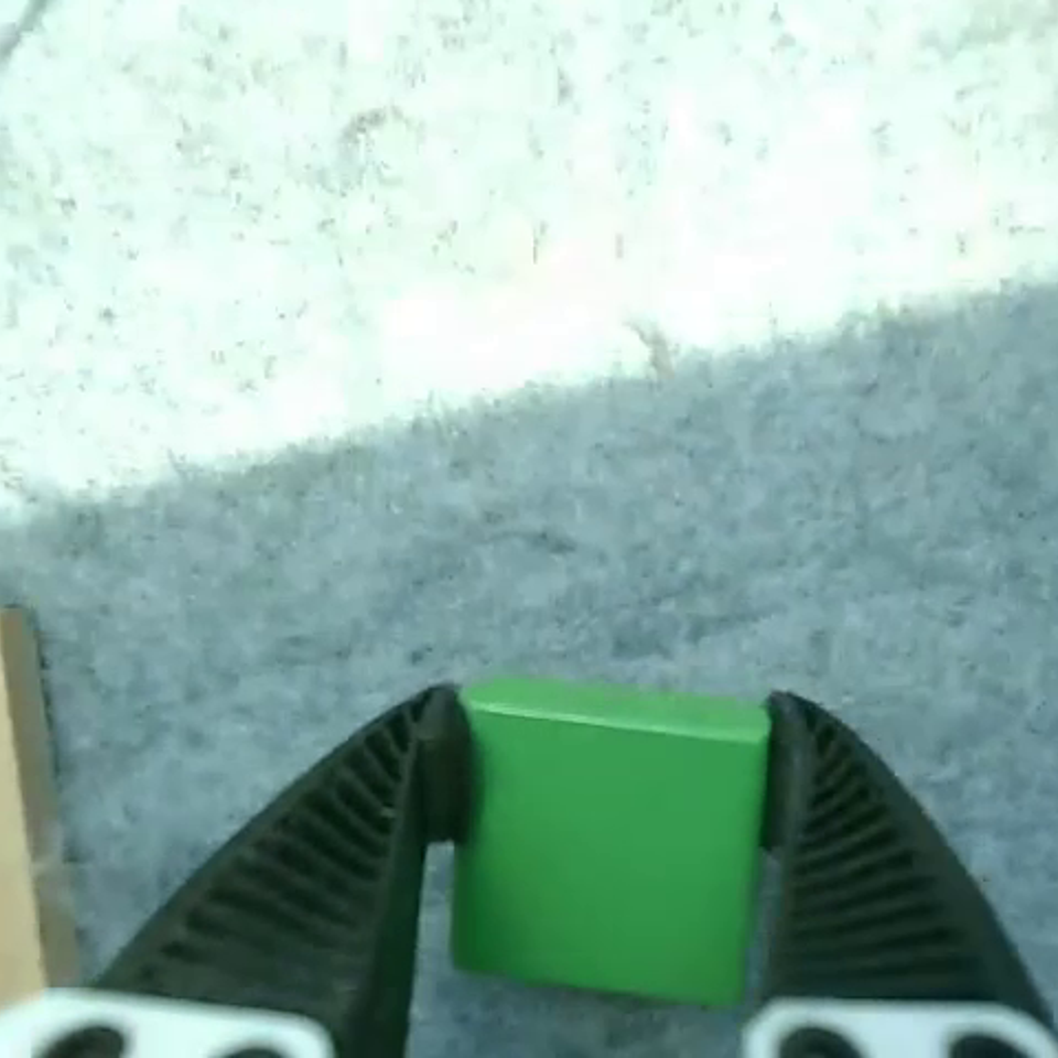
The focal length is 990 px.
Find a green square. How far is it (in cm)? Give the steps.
Pixel: (611, 849)
Edges: (588, 987), (618, 687)
Apparent size = √((618 − 588)² + (987 − 687)²) = 301 px
Physical size ≈ 3.6 cm
Depth = focal length × physical size ÷ apparent size = 990 × 3.6 ÷ 301 = 11.8 cm
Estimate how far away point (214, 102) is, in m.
0.145
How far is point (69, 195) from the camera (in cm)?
14.7
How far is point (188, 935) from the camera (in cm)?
8.3
